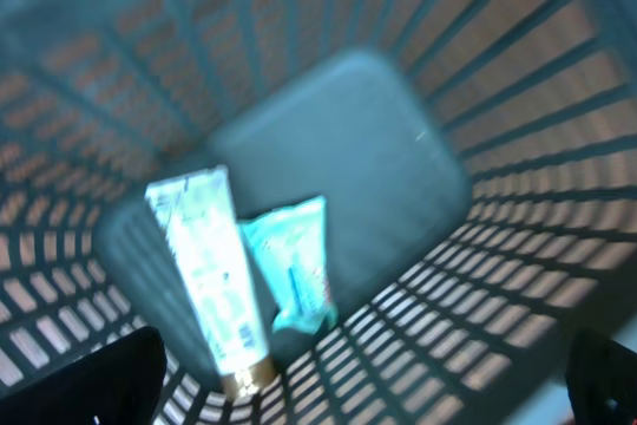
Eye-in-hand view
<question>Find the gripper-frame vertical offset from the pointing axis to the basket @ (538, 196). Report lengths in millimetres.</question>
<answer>56 down</answer>
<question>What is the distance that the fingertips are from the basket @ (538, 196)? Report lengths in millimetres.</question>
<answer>275</answer>
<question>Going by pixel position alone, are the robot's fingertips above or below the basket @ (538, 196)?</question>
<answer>below</answer>
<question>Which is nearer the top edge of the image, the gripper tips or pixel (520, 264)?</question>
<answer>pixel (520, 264)</answer>
